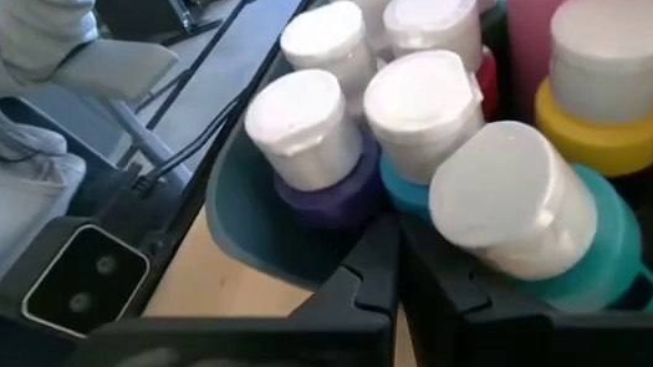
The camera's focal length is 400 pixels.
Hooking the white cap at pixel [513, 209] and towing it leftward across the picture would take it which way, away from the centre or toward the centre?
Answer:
toward the centre
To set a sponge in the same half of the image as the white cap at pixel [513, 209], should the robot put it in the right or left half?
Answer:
right
